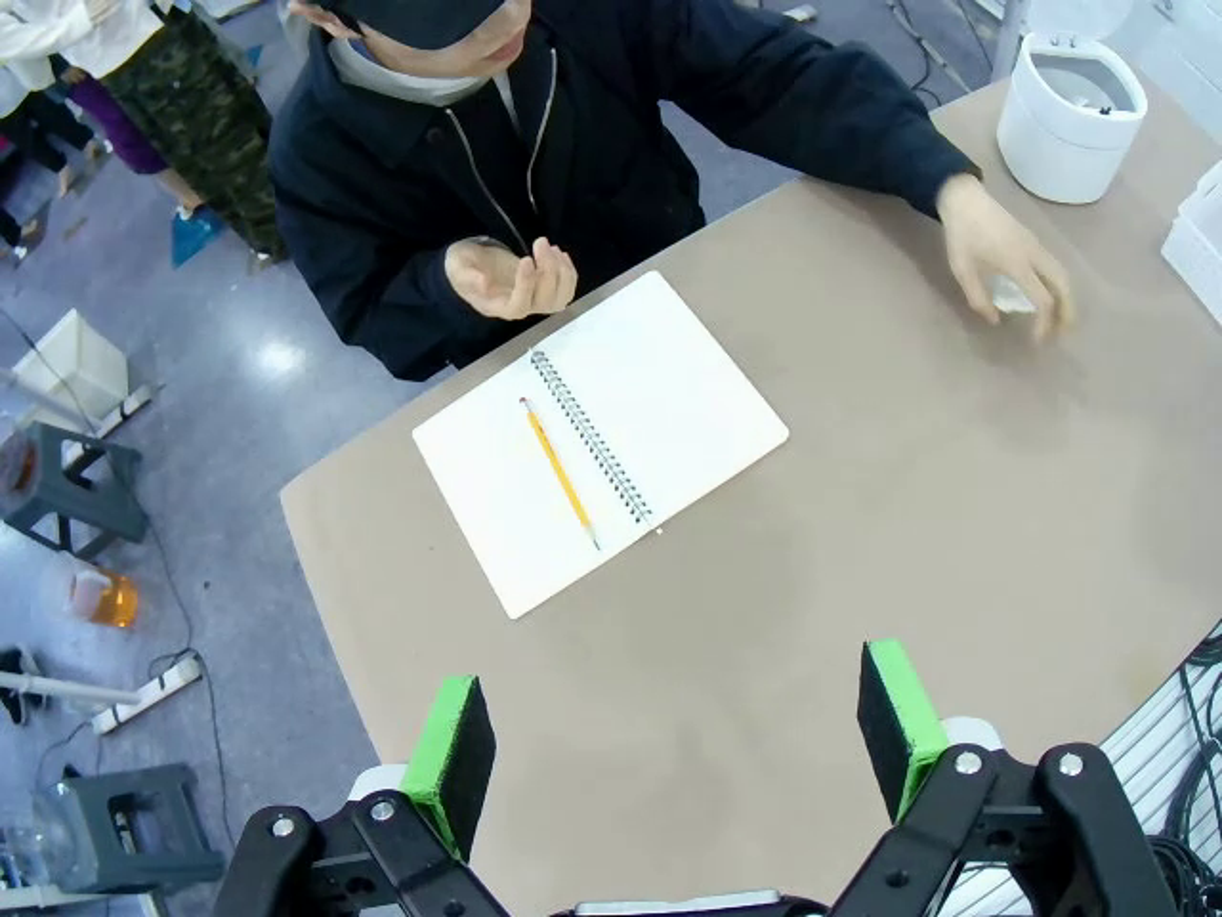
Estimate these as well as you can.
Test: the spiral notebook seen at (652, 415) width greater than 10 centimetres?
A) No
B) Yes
B) Yes
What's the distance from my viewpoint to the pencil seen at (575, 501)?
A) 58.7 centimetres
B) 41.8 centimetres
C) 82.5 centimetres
A) 58.7 centimetres
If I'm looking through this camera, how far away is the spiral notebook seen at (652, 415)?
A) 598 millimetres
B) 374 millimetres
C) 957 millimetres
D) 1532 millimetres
A) 598 millimetres
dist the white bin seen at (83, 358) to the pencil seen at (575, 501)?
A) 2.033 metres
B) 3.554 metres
A) 2.033 metres
